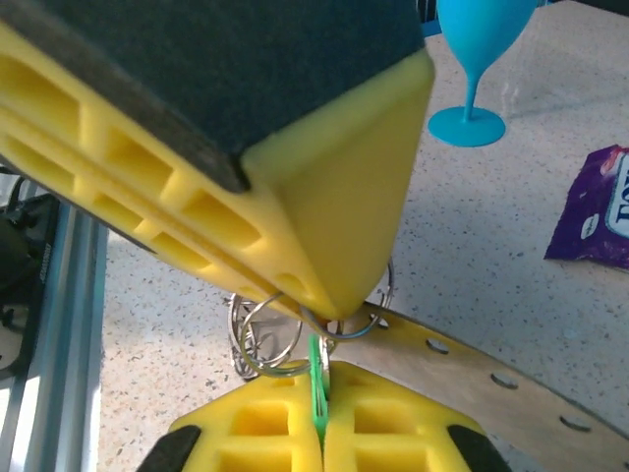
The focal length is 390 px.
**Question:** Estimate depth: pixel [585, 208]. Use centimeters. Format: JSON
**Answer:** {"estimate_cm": 28.2}

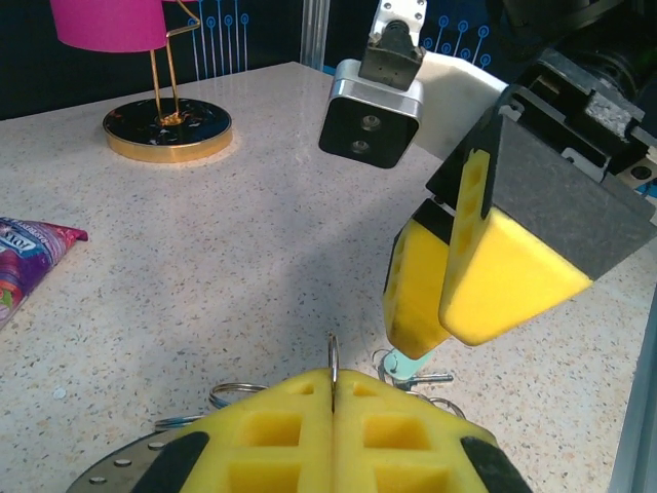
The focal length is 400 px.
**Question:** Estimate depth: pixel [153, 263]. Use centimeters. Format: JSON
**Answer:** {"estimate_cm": 33.7}

